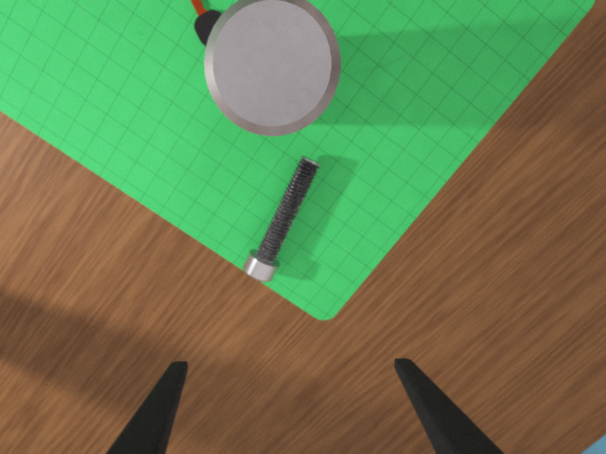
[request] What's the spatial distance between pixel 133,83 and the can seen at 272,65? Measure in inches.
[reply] They're about 6.6 inches apart.
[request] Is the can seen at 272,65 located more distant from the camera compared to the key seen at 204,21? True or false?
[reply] false
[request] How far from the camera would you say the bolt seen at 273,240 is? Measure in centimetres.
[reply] It's 29.9 centimetres away.
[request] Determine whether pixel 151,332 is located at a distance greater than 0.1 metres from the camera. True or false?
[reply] true
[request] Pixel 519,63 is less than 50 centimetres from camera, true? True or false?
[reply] true
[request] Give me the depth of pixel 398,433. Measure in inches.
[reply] Somewhere near 14.6 inches.
